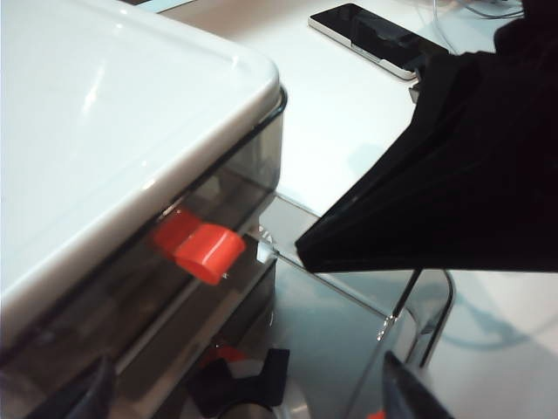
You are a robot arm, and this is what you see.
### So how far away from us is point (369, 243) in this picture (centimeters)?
Approximately 12.7 cm

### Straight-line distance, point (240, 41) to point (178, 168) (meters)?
Approximately 0.419 m

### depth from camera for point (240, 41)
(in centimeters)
Approximately 48.0 cm

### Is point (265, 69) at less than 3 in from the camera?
No

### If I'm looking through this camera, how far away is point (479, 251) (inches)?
Approximately 4.7 in

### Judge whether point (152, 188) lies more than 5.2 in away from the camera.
No

